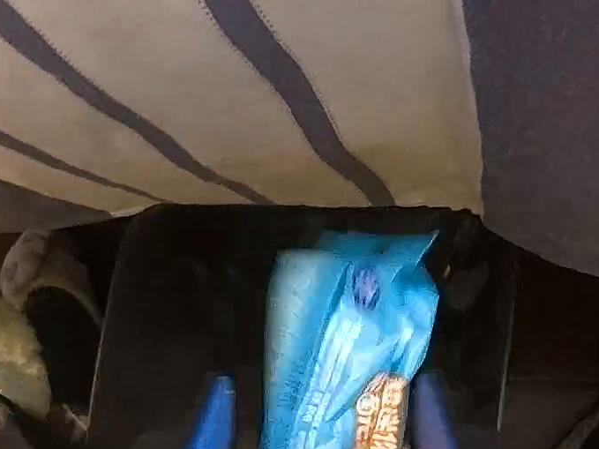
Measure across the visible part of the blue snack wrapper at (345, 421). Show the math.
True size ≈ 3.4 cm
Opposite edges: (266, 404), (401, 434)
Size in the image = √((401 - 266)² + (434 - 404)²) = 138 px
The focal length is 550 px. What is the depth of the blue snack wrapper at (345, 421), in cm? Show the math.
Depth = focal length · true size / size in the image = 550 · 3.4 / 138 = 13.6 cm
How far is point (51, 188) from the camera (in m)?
0.220
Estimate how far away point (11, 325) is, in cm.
36.3
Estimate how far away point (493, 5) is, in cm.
8.0
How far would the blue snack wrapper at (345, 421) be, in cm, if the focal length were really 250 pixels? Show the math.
Depth = focal length · true size / size in the image = 250 · 3.4 / 138 = 6.2 cm
